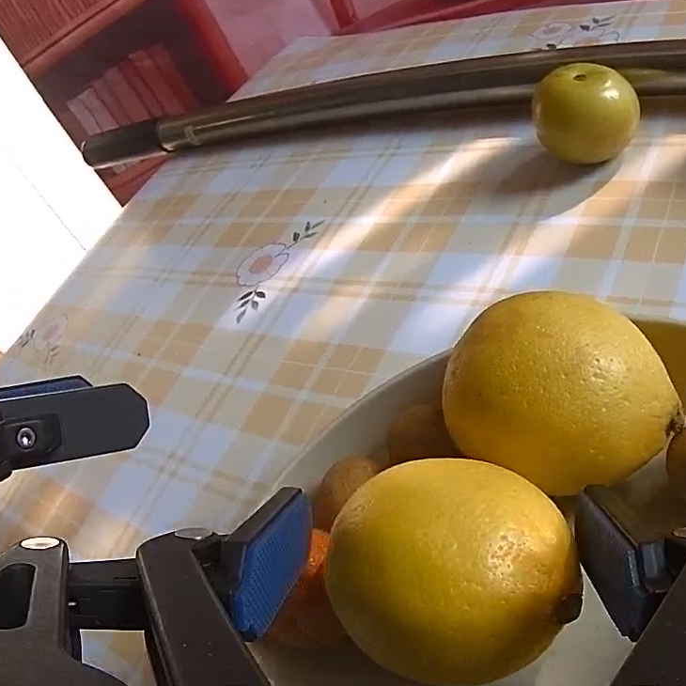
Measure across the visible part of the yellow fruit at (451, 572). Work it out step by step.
Actual span ~ 4.8 cm
Endpoints: (326, 572), (578, 572)
Span in the image = 578 - 326 = 252 px
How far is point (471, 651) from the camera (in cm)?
11.8
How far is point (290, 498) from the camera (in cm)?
13.2
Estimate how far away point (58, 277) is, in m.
1.174
